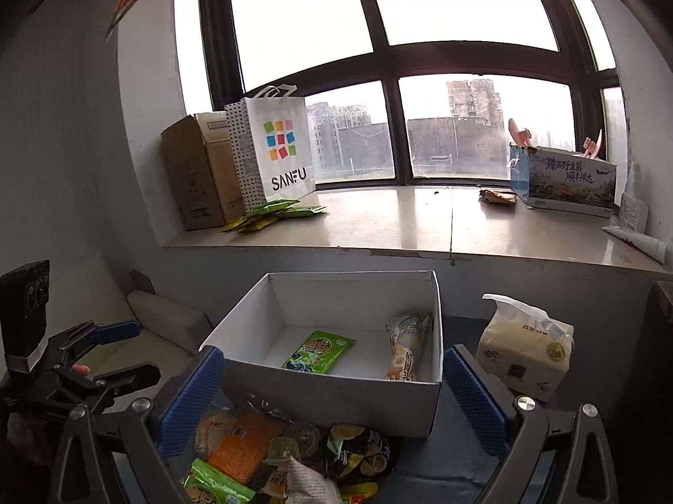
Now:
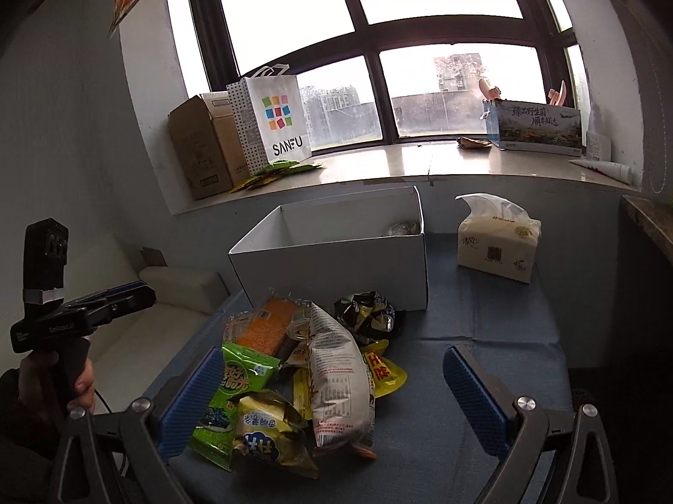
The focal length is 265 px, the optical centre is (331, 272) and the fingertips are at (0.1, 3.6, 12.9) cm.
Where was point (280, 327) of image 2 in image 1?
[257, 451]
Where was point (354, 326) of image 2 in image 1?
[340, 474]
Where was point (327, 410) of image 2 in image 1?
out of view
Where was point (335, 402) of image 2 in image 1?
out of view
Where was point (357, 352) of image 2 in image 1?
out of view
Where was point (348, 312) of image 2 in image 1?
[335, 464]
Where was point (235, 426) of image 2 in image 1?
out of view
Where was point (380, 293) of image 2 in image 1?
[376, 430]
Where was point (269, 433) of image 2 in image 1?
out of view
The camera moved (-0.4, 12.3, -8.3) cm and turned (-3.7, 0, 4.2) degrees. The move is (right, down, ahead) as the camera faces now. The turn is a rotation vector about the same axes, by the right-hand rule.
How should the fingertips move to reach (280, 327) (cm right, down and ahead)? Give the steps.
In image 1: (257, 451)
Lens distortion: too large to triangulate
Estimated depth: about 34.2 cm
Right of the camera: about -6.7 cm
Down from the camera: about 7.3 cm
Offset = (right, down, depth) - fingertips = (-6.7, 7.3, 34.2) - (0.1, 3.6, 12.9) = (-6.8, 3.7, 21.3) cm
Is that point where the fingertips would close? no
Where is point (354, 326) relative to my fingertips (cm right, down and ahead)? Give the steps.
In image 1: (340, 474)
Lens distortion: too large to triangulate
Estimated depth: about 29.7 cm
Right of the camera = (x - centre x) * depth / focal length = (354 - 331) * 29.7 / 265 = 2.6 cm
Down from the camera = (y - centre y) * depth / focal length = (326 - 272) * 29.7 / 265 = 6.1 cm
Offset = (right, down, depth) - fingertips = (2.6, 6.1, 29.7) - (0.1, 3.6, 12.9) = (2.5, 2.5, 16.8) cm
Is that point where the fingertips would close? no
